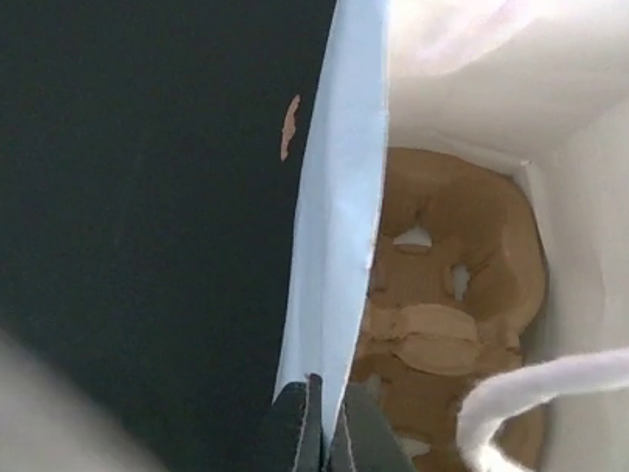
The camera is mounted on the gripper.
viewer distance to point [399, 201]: 32.5 centimetres
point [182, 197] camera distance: 34.7 centimetres
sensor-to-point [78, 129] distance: 34.9 centimetres
